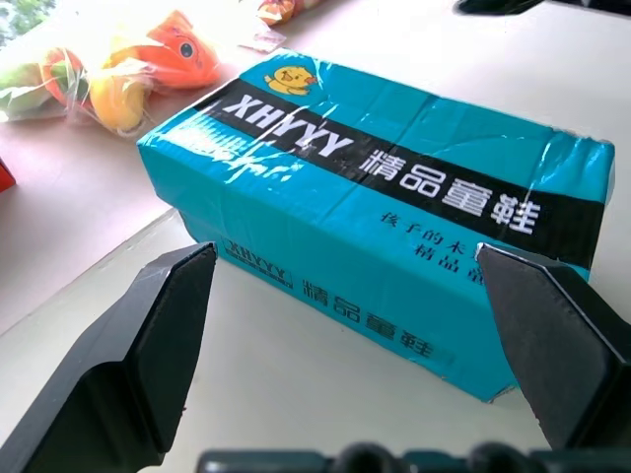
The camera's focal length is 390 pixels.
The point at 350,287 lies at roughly 0.188 m from the camera.
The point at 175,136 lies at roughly 0.211 m from the camera.
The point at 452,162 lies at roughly 0.193 m from the camera.
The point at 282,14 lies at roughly 0.468 m from the camera.
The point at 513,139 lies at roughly 0.202 m from the camera.
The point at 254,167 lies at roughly 0.193 m from the camera.
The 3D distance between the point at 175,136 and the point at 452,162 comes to 0.147 m.
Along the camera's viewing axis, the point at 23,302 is 0.249 m out.
